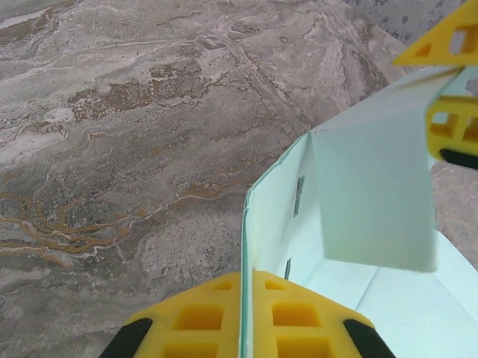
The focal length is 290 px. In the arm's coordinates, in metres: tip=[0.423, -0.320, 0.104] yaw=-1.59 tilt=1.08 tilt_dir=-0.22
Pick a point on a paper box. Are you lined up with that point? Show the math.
Paper box: at (373, 194)
Where the gripper would land if it went straight down: (192, 326)
Error right in the image ≈ 0.043 m
Error up in the image ≈ 0.034 m
Image right, in the arm's axes = (cos(yaw), sin(yaw)) = (cos(-1.59), sin(-1.59)) = (-0.019, -1.000)
Image up, in the arm's axes = (-sin(yaw), cos(yaw)) = (1.000, -0.019)
Move = error right × image right + error up × image up = 0.043 × (-0.019, -1.000) + 0.034 × (1.000, -0.019) = (0.033, -0.044) m
Goal = tip + move = (0.423, -0.320) + (0.033, -0.044) = (0.456, -0.364) m
Distance to move = √(0.033² + (-0.044)²) = 0.055 m
Lined up (within 0.02 m)? 0.055 ≥ 0.02, so no
